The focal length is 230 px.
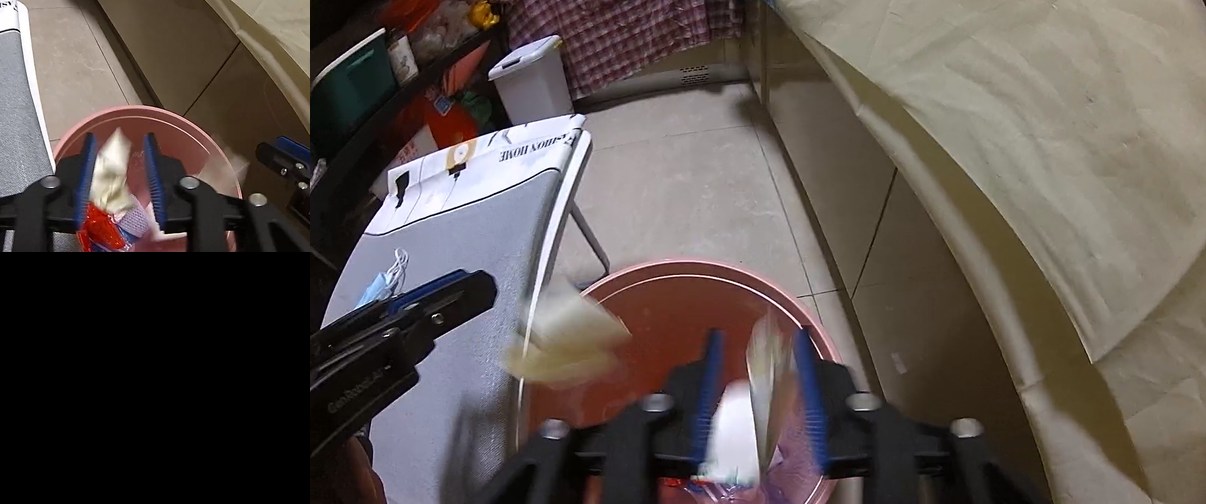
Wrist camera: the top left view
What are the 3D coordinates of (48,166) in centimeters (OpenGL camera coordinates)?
(-8.6, -3.7, -17.3)

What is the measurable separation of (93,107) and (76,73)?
134mm

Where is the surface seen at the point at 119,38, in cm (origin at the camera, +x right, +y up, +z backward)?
(-12.8, 32.2, -79.9)

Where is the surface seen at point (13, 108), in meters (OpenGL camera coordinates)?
(-0.131, 0.012, -0.184)

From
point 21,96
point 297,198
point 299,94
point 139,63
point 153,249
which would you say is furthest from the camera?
point 139,63

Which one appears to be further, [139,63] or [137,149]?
[139,63]

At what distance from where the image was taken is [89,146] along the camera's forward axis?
10.8cm

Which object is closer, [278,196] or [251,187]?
[278,196]

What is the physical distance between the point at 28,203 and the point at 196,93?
437mm

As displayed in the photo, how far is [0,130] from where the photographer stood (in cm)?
16.9

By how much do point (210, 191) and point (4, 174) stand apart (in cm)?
15.8

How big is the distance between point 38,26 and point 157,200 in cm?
83.7

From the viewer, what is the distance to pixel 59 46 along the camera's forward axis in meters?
0.690

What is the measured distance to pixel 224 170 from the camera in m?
0.320

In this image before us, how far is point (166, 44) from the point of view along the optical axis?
0.512m

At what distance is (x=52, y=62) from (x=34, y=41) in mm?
121

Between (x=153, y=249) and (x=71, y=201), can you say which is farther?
(x=153, y=249)

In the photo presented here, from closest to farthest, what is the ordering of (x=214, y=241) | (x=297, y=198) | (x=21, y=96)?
(x=214, y=241), (x=297, y=198), (x=21, y=96)

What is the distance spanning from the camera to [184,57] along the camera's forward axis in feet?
1.562

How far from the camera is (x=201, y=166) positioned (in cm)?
34.5

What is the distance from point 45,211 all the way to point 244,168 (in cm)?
40.3

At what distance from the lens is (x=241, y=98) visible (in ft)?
1.254

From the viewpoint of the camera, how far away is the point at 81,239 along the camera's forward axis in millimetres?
388
